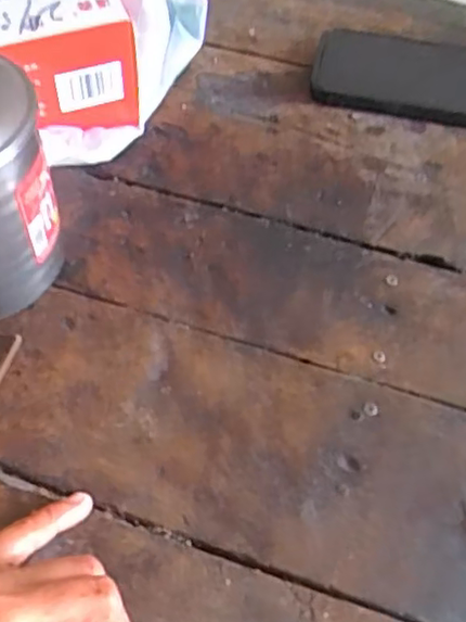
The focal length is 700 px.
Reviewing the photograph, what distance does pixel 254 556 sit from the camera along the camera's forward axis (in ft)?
1.048

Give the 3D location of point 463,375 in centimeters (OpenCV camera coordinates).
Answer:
(12.3, 3.5, 38.0)

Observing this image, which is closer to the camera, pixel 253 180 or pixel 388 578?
pixel 388 578

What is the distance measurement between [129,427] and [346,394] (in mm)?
116

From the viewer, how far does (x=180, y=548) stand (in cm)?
31.9

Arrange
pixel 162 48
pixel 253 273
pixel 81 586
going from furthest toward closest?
1. pixel 162 48
2. pixel 253 273
3. pixel 81 586

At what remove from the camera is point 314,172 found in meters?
0.469

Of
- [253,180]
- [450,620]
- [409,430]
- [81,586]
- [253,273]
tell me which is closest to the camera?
[81,586]

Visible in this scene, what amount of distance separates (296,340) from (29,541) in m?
0.177

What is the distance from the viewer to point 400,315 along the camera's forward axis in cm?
40.5

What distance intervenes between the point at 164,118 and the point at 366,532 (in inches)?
12.20

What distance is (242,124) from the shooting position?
499 millimetres

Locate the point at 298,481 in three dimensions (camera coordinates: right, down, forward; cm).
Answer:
(3.2, 8.4, 34.1)

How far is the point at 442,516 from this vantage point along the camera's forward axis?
1.100 feet

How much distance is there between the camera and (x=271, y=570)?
12.45 inches

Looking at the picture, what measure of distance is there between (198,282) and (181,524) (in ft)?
0.481

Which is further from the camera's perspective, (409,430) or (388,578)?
(409,430)

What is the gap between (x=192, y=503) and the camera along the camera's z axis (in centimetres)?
33.1

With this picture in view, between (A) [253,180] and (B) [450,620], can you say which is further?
(A) [253,180]

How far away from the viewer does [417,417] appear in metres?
0.365

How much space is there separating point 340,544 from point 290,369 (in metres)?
0.098

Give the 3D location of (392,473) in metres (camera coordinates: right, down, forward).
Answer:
(0.079, 0.081, 0.346)

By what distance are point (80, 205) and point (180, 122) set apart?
99mm
